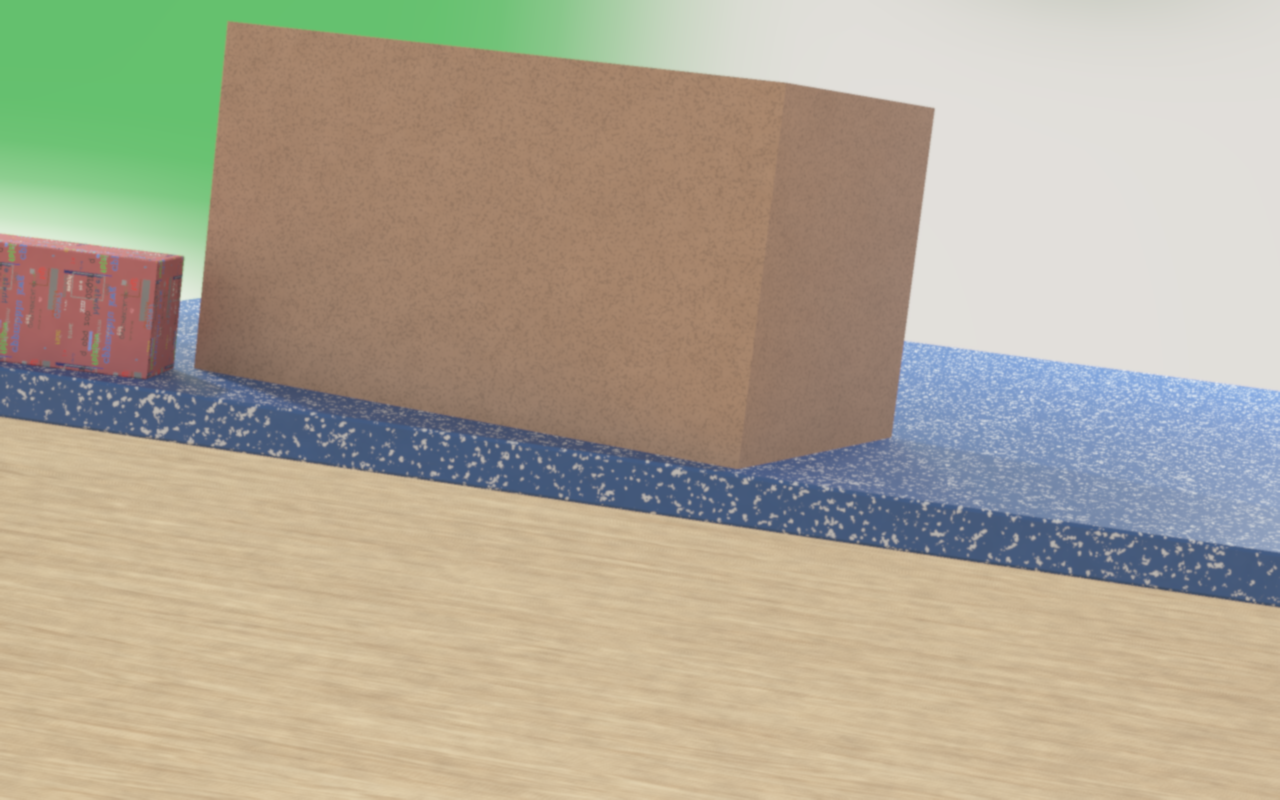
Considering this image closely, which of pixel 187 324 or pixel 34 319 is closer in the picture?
pixel 34 319

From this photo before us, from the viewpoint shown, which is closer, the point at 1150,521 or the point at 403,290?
the point at 1150,521

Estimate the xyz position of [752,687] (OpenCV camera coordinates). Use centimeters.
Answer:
(20.3, 51.9, 430.0)

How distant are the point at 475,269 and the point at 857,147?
0.244 meters

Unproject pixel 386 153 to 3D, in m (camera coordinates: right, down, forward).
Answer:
(-0.154, -0.150, 1.446)

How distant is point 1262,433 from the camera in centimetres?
190.8

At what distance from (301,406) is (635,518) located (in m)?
4.567

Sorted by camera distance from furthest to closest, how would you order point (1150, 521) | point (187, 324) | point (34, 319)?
point (187, 324) → point (34, 319) → point (1150, 521)

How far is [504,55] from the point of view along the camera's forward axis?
1.407 meters

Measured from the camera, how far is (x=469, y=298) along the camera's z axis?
1.426 meters

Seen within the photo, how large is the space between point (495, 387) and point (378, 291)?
9.9 cm

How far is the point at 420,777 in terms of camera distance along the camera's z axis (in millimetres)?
3488

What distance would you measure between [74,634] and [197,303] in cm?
230.1

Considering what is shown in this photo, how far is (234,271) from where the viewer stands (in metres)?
1.498

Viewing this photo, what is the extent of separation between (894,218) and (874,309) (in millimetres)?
61

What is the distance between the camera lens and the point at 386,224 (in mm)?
1448

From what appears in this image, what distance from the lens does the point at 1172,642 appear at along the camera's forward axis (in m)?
5.185

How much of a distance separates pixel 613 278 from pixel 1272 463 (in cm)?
58.0

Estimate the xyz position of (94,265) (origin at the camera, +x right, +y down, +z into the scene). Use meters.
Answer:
(-0.327, -0.081, 1.429)

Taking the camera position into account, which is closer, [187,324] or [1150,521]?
[1150,521]

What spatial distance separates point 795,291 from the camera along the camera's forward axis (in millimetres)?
1393

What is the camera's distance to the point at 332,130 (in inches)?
57.53

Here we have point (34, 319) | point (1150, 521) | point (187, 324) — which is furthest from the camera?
point (187, 324)
